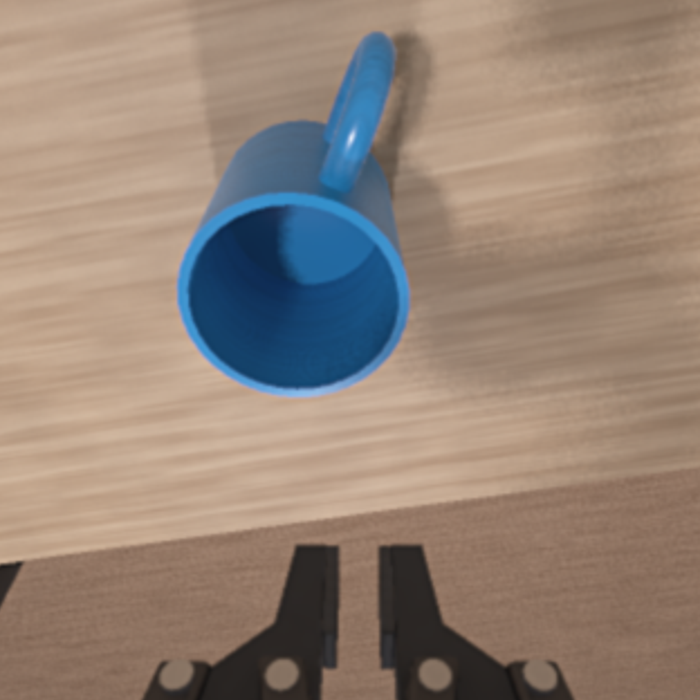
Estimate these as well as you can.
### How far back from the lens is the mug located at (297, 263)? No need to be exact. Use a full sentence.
The z-distance from the camera to the mug located at (297, 263) is 24 centimetres.

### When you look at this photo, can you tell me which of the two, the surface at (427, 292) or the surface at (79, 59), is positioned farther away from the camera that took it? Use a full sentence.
From the camera's viewpoint, the farther of the surface at (427, 292) and the surface at (79, 59) is the surface at (427, 292).

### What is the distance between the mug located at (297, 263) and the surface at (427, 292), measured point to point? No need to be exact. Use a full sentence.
The mug located at (297, 263) and the surface at (427, 292) sit about 6 centimetres from each other.

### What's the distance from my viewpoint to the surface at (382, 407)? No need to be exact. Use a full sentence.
From where the picture was taken, the surface at (382, 407) is about 29 centimetres away.

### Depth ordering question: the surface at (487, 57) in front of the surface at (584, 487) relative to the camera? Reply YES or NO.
YES

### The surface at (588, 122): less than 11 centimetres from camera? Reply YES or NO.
NO

